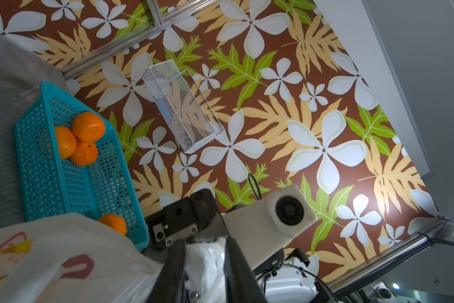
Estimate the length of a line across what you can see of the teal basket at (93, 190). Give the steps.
Actual span ≈ 24.3 cm
Opposite edges: (21, 188), (124, 156)
Span in pixels = √((124 - 21)² + (188 - 156)²) = 108 px
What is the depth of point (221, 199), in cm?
69.6
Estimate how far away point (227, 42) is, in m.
0.76
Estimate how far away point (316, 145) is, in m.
0.70
